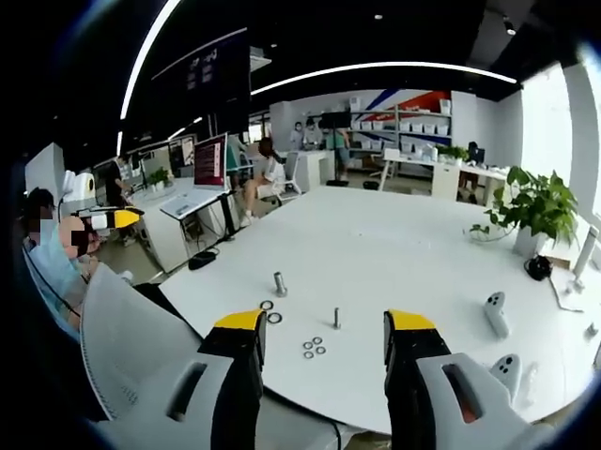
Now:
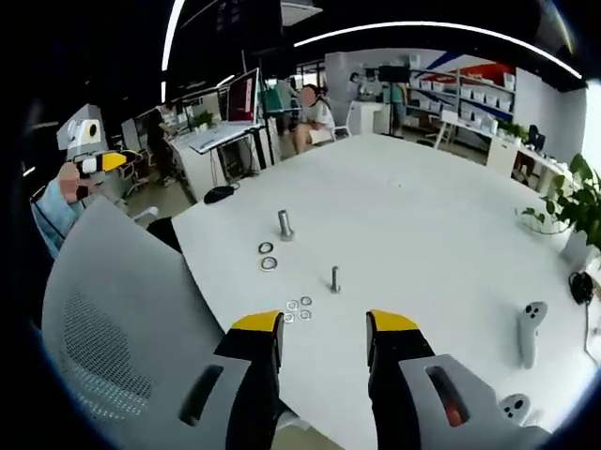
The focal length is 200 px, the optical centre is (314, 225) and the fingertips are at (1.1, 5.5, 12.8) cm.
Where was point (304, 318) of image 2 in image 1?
[320, 353]
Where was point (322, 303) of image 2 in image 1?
[330, 339]
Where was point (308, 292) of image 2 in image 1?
[317, 333]
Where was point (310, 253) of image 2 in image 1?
[307, 302]
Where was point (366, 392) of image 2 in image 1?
[382, 392]
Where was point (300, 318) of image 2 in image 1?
[317, 354]
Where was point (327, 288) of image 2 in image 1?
[330, 326]
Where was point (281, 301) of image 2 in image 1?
[298, 345]
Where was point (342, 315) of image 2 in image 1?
[348, 345]
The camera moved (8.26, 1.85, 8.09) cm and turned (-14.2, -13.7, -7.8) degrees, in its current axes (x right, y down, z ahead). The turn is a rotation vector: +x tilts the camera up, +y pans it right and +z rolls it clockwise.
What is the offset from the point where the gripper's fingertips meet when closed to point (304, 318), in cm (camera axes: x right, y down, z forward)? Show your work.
In image 1: (320, 353)
Lens distortion: large, but it mostly cancels out here
Corrected for the turn = (320, 353) rotated by (14.2, 13.7, 7.8) degrees = (353, 297)
Disparity in x = 353 - 304 = 49 px
Pixels from centre = 353 - 314 = 39 px
Depth = (focal length * move right - pixels from centre * move ahead) / disparity = (200 * 8.26 - 39 * 8.09) / 49 = (1652 - 315.51) / 49 = 1336.49 / 49 = 27.3 cm
Right of the camera ~ -1.6 cm
Down from the camera ~ 13.9 cm
From the fingertips = (right, down, depth) - fingertips = (-1.6, 13.9, 27.3) - (1.1, 5.5, 12.8) = (-2.7, 8.4, 14.5) cm
Between the fingers? no
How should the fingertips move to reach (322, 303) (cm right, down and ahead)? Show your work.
In image 1: (330, 339)
Lens distortion: large, but it mostly cancels out here
Corrected for the turn = (330, 339) rotated by (14.2, 13.7, 7.8) degrees = (364, 287)
Disparity in x = 364 - 322 = 42 px
Pixels from centre = 364 - 314 = 50 px
Depth = (focal length * move right - pixels from centre * move ahead) / disparity = (200 * 8.26 - 50 * 8.09) / 42 = (1652 - 404.5) / 42 = 1247.5 / 42 = 29.7 cm
Right of the camera ~ 1.2 cm
Down from the camera ~ 12.3 cm
From the fingertips = (right, down, depth) - fingertips = (1.2, 12.3, 29.7) - (1.1, 5.5, 12.8) = (0.1, 6.8, 16.9) cm
Between the fingers? no
